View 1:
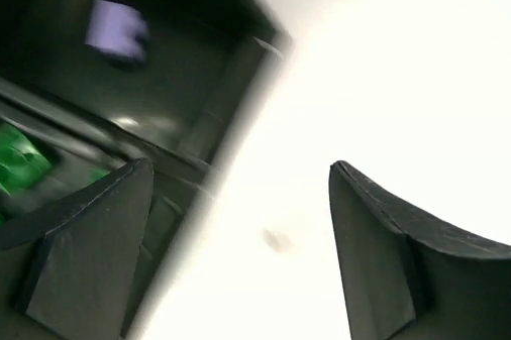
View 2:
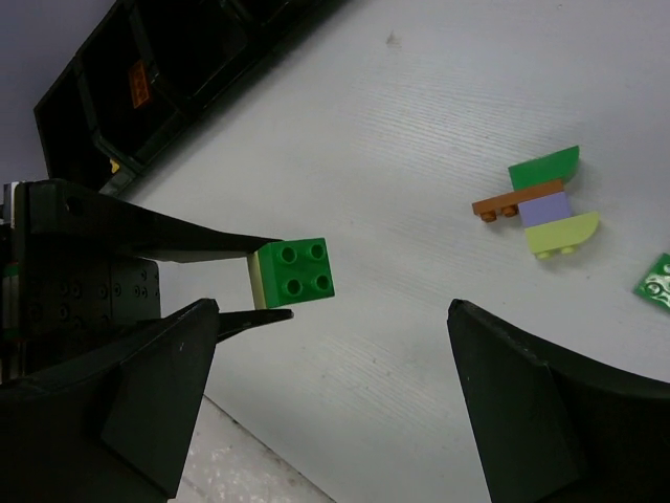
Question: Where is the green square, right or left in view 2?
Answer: right

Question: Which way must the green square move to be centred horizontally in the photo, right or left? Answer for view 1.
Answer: right

